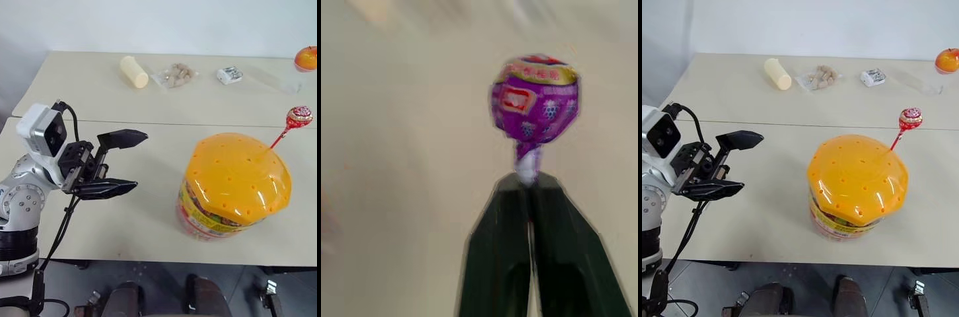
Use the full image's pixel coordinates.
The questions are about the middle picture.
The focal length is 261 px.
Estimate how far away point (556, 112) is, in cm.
7.8
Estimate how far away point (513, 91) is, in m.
0.079
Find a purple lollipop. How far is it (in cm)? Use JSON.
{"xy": [535, 100], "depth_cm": 7.7}
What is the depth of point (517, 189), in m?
0.079
